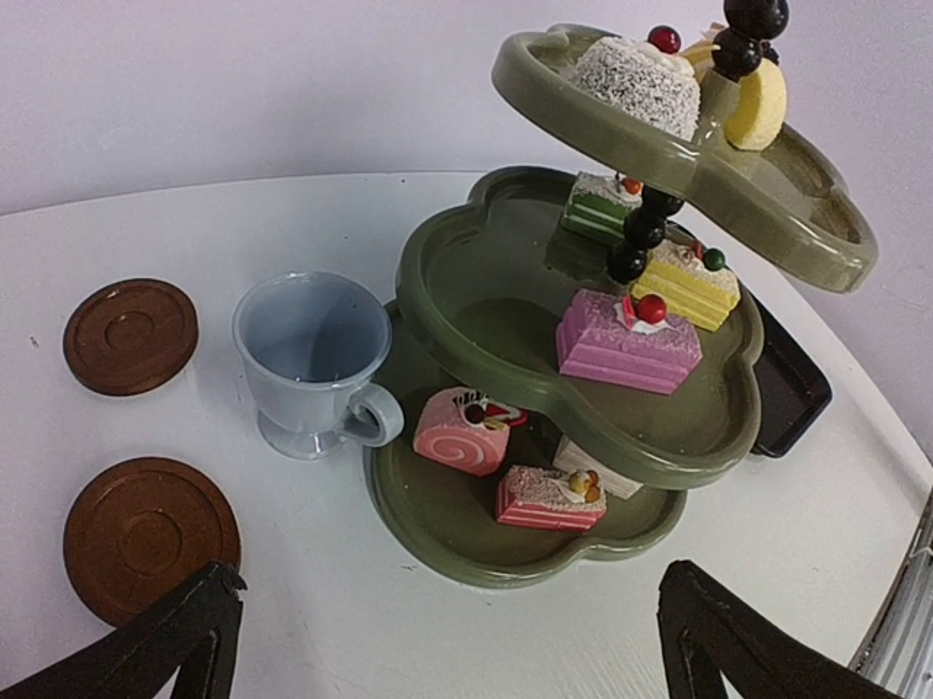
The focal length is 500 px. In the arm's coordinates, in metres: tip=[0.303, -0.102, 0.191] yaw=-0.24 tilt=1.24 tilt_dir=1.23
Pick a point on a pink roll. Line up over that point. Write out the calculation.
Pink roll: at (459, 433)
Spot straight below the gripper: (358, 677)
Error right in the picture ≈ 0.043 m
Error up in the picture ≈ 0.143 m
Picture right, in the arm's axes = (cos(yaw), sin(yaw)) = (cos(-0.24), sin(-0.24)) = (0.971, -0.238)
Picture up, in the arm's axes = (-sin(yaw), cos(yaw)) = (0.238, 0.971)
Move = error right · picture right + error up · picture up = 0.043 · (0.971, -0.238) + 0.143 · (0.238, 0.971) = (0.076, 0.129) m
Goal = tip + move = (0.303, -0.102) + (0.076, 0.129) = (0.379, 0.027) m
Distance to move = √(0.076² + 0.129²) = 0.150 m
Already lined up (within 0.02 m)? 0.150 ≥ 0.02, so no
